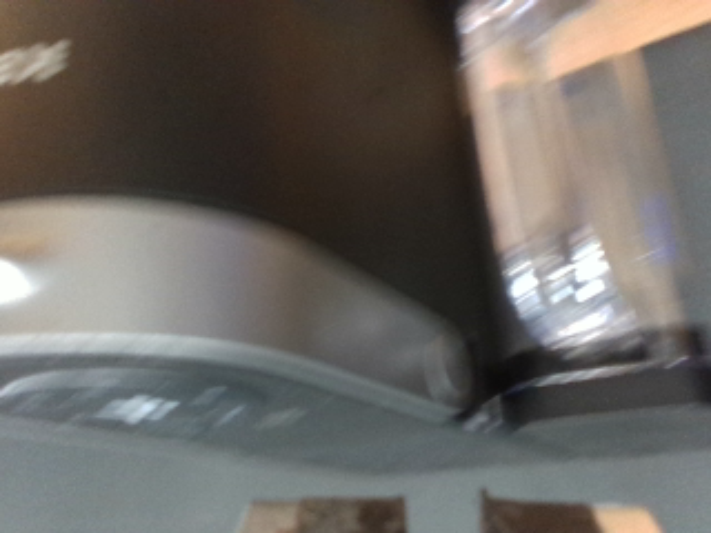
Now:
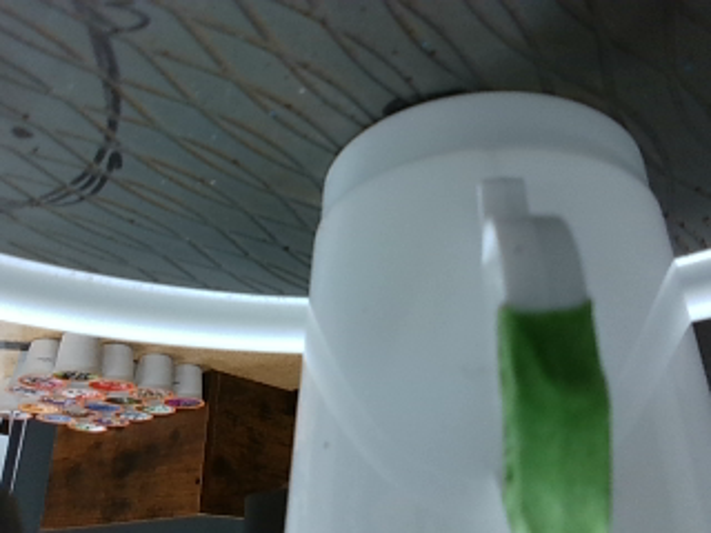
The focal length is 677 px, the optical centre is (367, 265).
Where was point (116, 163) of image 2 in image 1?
out of view
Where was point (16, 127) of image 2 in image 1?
out of view
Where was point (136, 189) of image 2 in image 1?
out of view
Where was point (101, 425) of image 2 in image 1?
out of view
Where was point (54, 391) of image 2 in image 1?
out of view
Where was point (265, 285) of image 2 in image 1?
out of view
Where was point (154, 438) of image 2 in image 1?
out of view
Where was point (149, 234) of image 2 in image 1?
out of view
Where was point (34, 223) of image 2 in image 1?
out of view
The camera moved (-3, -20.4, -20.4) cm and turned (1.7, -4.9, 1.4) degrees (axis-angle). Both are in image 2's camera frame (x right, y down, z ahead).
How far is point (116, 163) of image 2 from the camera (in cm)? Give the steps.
Same point in image 1: out of view, so can't triangulate
Depth by eye ≈ 13.2 cm
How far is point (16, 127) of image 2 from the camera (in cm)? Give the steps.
Same point in image 1: out of view, so can't triangulate
Depth by eye ≈ 12.2 cm
